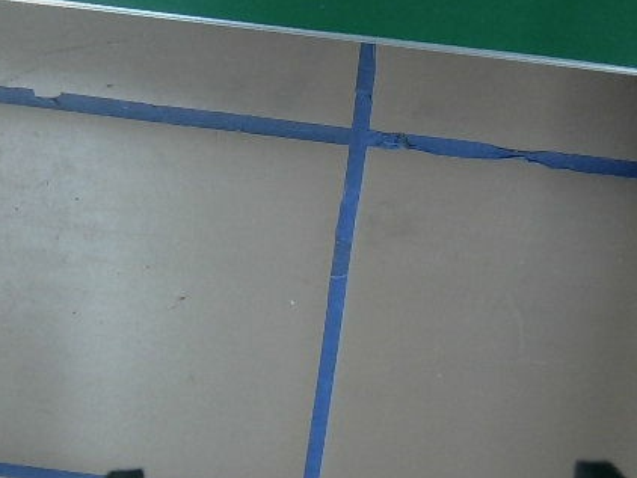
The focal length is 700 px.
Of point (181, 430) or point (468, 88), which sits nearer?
point (468, 88)

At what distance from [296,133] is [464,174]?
0.333ft

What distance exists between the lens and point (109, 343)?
0.435 m

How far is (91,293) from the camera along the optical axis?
16.86 inches

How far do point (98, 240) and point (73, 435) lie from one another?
0.426ft

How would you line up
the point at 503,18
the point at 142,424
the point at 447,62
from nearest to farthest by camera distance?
the point at 503,18 → the point at 447,62 → the point at 142,424

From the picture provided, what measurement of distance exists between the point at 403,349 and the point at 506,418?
8.0cm

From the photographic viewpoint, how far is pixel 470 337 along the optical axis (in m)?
0.432

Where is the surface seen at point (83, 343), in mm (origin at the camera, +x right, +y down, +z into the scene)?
(-147, 65, 435)

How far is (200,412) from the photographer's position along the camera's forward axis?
444mm

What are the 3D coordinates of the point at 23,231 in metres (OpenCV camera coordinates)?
(-0.179, -0.005, 0.420)

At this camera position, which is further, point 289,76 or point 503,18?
point 289,76

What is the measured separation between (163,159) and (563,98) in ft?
0.772

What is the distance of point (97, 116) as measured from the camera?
40.6 cm

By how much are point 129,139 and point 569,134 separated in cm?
25.8

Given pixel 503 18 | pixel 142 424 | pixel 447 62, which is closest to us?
pixel 503 18

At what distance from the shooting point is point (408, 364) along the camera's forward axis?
436 mm

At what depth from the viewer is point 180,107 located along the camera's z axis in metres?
0.405

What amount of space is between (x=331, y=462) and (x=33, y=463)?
0.632ft

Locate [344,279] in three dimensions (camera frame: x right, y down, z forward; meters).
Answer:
(0.016, 0.025, 0.425)

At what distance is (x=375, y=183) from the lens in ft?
1.357

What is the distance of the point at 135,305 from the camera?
0.429m

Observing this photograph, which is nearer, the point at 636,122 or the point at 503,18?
the point at 503,18
